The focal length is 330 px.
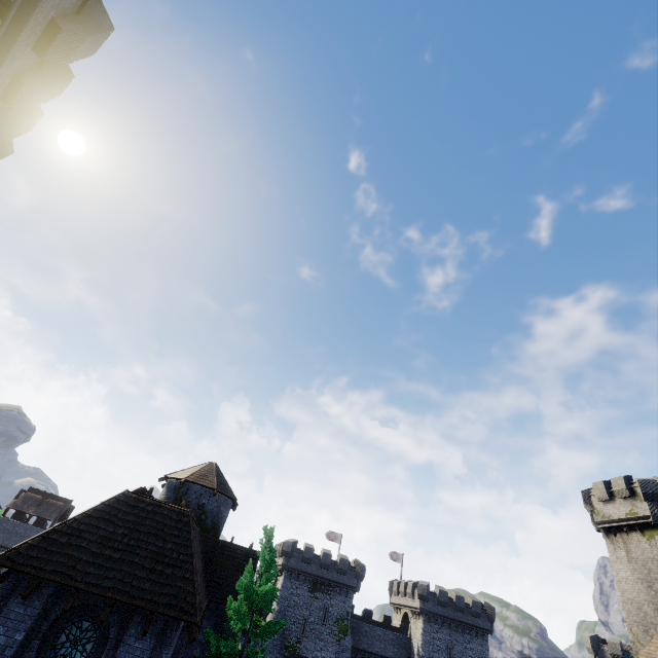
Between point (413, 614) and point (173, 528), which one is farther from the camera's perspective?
point (413, 614)

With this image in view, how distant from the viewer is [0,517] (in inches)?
1626

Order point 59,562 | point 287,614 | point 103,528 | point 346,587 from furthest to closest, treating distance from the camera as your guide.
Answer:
point 346,587 > point 287,614 > point 103,528 > point 59,562

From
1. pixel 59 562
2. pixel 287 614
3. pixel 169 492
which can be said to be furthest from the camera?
pixel 287 614

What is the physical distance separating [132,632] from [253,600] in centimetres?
523

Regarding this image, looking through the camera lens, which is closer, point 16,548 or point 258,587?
point 16,548

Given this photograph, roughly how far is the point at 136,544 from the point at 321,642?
41.5 m

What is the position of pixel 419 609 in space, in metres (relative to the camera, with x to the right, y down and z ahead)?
(12.45, 38.32, 45.00)

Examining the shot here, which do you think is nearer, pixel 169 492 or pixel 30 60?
pixel 30 60

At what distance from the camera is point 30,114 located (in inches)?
464

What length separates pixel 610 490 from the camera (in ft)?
111

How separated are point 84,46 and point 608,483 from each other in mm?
50124

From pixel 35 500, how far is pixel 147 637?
49.0m

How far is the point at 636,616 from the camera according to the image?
2864 cm

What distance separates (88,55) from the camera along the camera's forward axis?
32.9ft

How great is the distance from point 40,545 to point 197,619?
20.3 ft

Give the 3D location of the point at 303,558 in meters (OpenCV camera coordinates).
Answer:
(-3.38, 30.84, 44.16)

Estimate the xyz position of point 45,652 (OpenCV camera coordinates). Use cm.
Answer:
(-904, 1032, 1050)

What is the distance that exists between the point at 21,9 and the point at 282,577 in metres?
53.9

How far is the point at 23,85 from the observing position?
31.9 ft

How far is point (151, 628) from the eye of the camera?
1110cm

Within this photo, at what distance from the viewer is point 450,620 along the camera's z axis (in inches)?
1767

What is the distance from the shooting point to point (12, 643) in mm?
10156
